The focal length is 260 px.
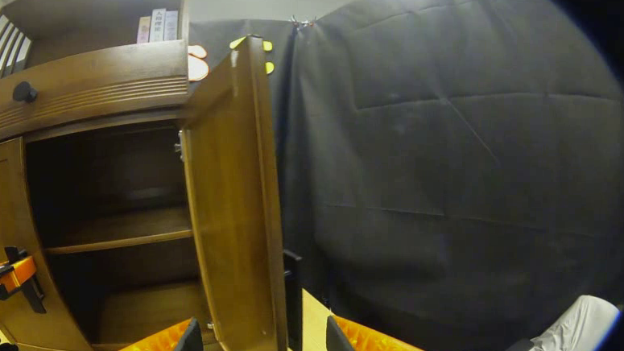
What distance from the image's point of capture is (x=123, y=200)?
537 mm

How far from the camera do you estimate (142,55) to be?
1.060ft

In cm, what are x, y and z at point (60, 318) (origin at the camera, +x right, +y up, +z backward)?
(-43.5, -27.7, -21.3)

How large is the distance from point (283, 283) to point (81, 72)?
0.473m

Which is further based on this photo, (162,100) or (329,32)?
(329,32)

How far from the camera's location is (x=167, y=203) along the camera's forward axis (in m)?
0.567

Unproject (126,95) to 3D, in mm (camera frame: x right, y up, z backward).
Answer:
(-279, 158, -310)

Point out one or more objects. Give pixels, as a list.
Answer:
- white cloth (565, 334)

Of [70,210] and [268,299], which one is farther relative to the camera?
[70,210]

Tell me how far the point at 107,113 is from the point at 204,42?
912mm

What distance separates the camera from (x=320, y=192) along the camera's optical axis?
3.288 ft

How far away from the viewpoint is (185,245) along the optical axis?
2.111 feet

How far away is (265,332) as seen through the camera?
0.179 metres

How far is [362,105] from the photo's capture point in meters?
0.898

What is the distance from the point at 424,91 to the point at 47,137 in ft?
3.065

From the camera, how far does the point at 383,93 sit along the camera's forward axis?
83.1 centimetres

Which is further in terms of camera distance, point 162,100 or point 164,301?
point 164,301

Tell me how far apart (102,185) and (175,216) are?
0.965 ft
